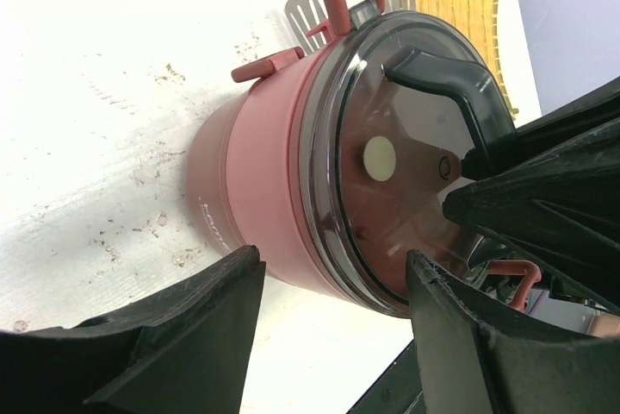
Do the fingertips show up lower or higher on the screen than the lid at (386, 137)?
Lower
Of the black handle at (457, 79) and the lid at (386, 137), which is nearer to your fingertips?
The lid
